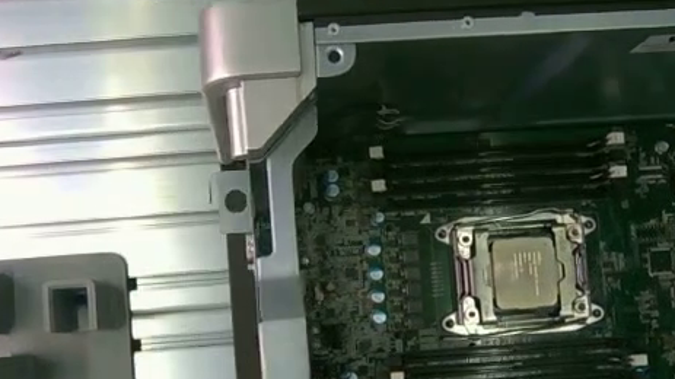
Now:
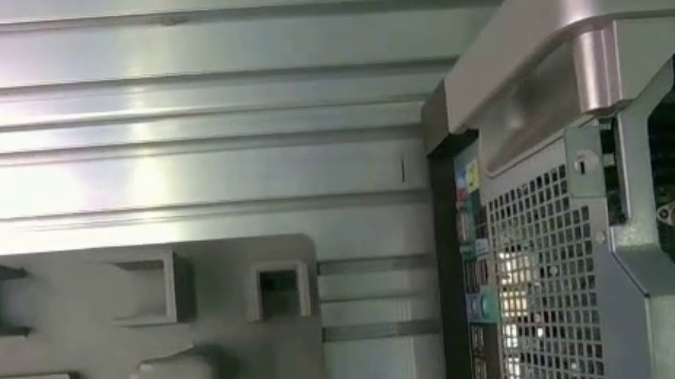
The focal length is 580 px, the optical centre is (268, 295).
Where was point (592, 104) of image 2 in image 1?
[237, 151]
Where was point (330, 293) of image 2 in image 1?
[143, 306]
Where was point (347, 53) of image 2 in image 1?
[159, 85]
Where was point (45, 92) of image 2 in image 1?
out of view
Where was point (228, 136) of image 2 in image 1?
[48, 162]
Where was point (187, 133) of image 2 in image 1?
[11, 160]
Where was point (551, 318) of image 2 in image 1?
hidden
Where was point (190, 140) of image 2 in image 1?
[13, 167]
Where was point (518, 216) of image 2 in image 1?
hidden
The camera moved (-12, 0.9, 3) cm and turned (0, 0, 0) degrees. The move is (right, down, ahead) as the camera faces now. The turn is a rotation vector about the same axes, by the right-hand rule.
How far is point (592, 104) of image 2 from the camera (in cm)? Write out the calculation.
Match in image 1: (237, 151)
Lens distortion: small
With the camera's turn undone = (237, 151) rotated by (0, 0, 0) degrees = (237, 151)
Parallax in x = 237 − 592 = -355 px
Pixels from centre = 237 − 268 = -31 px
Depth = (focal length × move right − pixels from centre × move ahead) ÷ parallax = (580 × (-12) − (-31) × 3) ÷ (-355) = (-6960 − (-93)) ÷ (-355) = -6867 ÷ (-355) = 19.3 cm
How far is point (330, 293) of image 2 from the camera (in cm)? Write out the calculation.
Match in image 1: (143, 306)
Lens distortion: small
With the camera's turn undone = (143, 306) rotated by (0, 0, 0) degrees = (143, 306)
Parallax in x = 143 − 330 = -187 px
Pixels from centre = 143 − 268 = -125 px
Depth = (focal length × move right − pixels from centre × move ahead) ÷ parallax = (580 × (-12) − (-125) × 3) ÷ (-187) = (-6960 − (-375)) ÷ (-187) = -6585 ÷ (-187) = 35.2 cm
